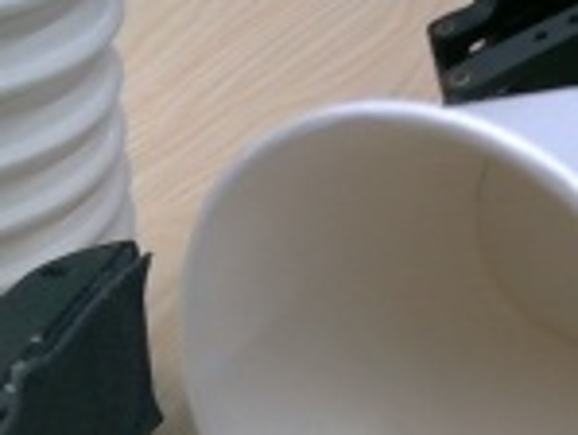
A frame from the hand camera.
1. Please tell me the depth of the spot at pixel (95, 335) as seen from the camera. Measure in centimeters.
It's 8.4 cm away.
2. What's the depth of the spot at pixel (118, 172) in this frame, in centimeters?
Somewhere near 18.5 cm.
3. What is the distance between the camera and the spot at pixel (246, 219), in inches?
It's roughly 5.0 in from the lens.
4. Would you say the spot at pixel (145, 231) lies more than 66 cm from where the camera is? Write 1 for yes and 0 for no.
0
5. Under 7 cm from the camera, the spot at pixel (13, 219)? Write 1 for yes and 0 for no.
0
